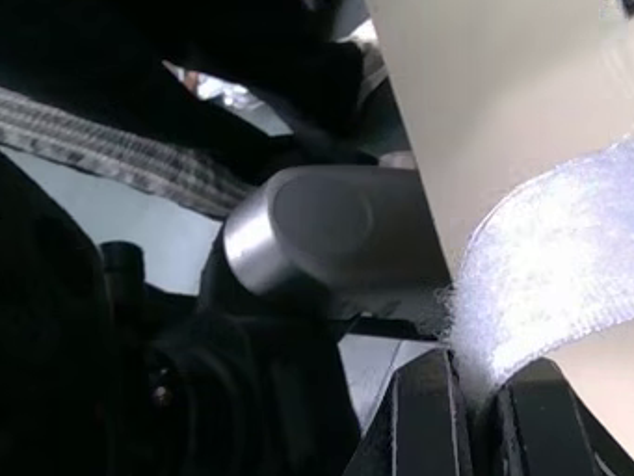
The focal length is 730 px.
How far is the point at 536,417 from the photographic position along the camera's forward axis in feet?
0.238

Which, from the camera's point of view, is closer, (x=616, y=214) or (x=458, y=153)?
(x=616, y=214)

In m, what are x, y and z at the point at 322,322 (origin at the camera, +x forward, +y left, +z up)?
(0.396, -0.003, -0.047)

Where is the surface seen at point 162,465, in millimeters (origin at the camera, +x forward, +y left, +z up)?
(249, 53, -79)

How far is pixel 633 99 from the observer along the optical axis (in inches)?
7.49

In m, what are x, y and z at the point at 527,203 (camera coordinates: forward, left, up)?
(0.083, -0.025, 0.004)

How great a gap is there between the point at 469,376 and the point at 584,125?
14.0cm

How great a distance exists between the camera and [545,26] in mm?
217

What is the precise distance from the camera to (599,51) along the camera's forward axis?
203 mm

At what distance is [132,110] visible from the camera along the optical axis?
2.813 ft

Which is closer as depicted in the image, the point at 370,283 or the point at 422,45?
the point at 422,45

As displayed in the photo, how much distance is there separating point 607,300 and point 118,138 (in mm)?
852

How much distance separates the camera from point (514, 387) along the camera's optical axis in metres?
0.078

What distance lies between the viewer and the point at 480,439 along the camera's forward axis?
0.080 metres

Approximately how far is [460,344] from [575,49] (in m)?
0.153

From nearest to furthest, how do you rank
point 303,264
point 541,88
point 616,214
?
1. point 616,214
2. point 541,88
3. point 303,264

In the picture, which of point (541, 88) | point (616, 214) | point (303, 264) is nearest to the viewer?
point (616, 214)

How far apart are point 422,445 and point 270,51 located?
100.4 cm

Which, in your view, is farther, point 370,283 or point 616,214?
point 370,283

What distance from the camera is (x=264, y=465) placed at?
0.291 metres

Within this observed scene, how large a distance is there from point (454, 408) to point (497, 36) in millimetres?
176

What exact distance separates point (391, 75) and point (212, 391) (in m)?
0.140

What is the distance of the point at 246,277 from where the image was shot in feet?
1.277
